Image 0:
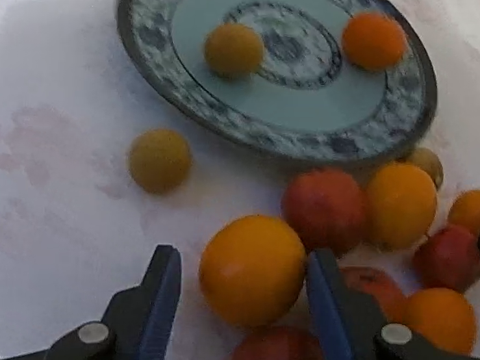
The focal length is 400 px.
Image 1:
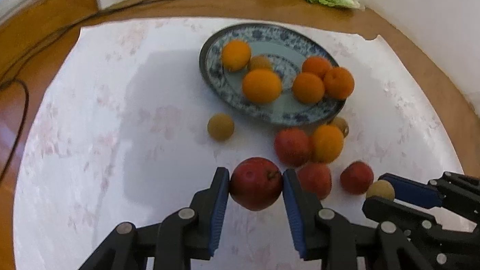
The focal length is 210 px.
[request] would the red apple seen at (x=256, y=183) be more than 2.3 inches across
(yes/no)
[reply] No
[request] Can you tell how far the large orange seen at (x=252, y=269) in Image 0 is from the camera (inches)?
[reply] 4.3
